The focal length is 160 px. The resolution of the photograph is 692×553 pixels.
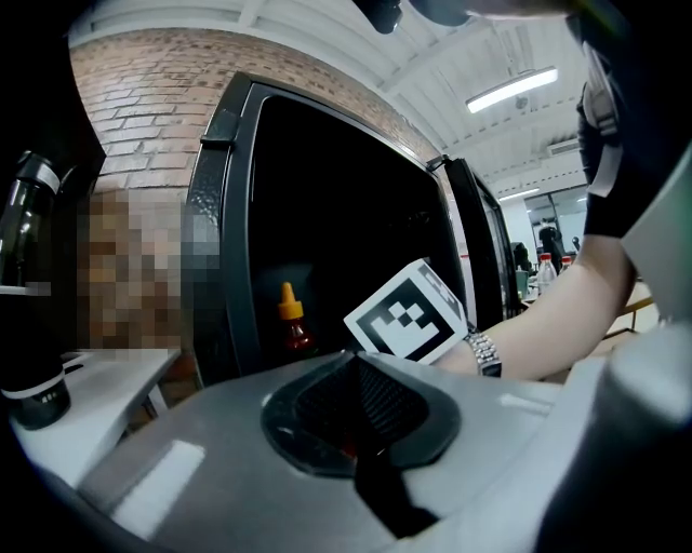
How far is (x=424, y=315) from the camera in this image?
0.117m

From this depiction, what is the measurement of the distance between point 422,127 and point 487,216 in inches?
88.08

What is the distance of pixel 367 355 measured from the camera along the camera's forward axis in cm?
10.0

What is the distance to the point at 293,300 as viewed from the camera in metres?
0.198

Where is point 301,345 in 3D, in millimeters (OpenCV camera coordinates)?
(-59, 88, 184)

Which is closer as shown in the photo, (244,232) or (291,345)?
(244,232)

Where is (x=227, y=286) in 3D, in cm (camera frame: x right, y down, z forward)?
(-6.0, 0.7, 7.0)

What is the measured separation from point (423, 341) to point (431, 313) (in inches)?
0.90

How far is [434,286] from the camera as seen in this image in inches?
4.96

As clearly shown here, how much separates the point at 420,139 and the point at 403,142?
1.751 feet

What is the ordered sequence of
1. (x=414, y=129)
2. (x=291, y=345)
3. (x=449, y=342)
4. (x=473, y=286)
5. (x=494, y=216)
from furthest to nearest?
1. (x=414, y=129)
2. (x=494, y=216)
3. (x=473, y=286)
4. (x=291, y=345)
5. (x=449, y=342)

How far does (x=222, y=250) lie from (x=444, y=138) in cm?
329.5

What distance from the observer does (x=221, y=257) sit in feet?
0.226

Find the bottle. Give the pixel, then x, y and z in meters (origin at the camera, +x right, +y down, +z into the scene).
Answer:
[290,319], at (-0.073, 0.057, 0.190)

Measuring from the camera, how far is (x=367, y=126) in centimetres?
16.7

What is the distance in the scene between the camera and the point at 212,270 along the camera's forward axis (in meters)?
0.066

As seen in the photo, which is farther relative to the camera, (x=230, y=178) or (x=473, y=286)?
(x=473, y=286)

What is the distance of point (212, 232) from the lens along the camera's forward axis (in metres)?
0.067
